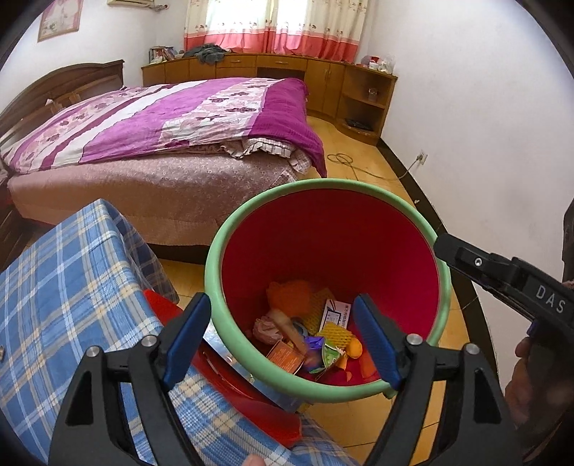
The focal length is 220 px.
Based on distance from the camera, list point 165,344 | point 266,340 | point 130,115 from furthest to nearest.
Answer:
point 130,115, point 266,340, point 165,344

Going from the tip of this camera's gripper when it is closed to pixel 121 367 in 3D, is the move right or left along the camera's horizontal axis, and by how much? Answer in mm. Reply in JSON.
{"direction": "left", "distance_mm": 61}

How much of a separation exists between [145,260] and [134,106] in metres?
1.21

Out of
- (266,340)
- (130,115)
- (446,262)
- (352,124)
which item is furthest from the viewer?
(352,124)

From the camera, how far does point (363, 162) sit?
1.71 metres

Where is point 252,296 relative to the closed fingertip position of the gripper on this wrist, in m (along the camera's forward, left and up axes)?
(0.203, 0.049, -0.059)

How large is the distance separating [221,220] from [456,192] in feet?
4.00

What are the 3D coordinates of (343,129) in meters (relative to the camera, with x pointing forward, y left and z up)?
(2.150, -0.646, 1.183)

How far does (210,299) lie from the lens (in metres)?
0.16

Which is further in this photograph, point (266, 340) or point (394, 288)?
point (266, 340)

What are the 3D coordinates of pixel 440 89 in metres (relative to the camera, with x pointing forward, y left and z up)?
(0.944, -1.050, 0.991)

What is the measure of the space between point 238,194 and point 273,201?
1.096ft

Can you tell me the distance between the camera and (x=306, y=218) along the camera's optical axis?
29.8 centimetres

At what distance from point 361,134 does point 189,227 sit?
81.02 inches

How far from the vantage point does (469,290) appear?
2.532 ft

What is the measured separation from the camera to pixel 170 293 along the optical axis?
0.61 m

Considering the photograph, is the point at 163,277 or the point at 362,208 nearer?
the point at 362,208

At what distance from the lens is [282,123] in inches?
21.52

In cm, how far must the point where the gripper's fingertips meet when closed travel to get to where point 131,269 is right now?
19.2

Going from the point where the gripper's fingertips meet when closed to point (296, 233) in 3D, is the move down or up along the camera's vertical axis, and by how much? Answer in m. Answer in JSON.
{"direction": "up", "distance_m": 0.040}

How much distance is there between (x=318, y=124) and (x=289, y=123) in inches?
80.44

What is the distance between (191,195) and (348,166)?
1366mm

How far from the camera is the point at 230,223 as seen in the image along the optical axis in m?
0.21

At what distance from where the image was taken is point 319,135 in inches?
79.67

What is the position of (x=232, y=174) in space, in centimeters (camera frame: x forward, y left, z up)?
(54.2, 13.3, 16.1)

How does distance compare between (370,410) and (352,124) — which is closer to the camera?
(370,410)

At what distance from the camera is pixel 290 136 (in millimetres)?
527
